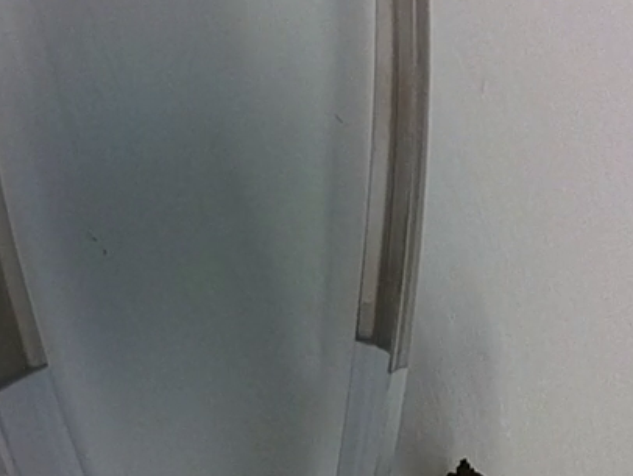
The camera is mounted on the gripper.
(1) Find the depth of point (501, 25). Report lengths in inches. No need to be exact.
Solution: 4 inches
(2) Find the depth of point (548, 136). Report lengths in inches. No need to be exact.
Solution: 4 inches
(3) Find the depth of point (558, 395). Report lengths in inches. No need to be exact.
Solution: 4 inches
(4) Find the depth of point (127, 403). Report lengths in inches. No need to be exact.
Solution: 4 inches
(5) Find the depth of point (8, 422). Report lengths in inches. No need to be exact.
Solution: 3 inches
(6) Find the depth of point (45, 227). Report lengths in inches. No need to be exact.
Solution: 4 inches
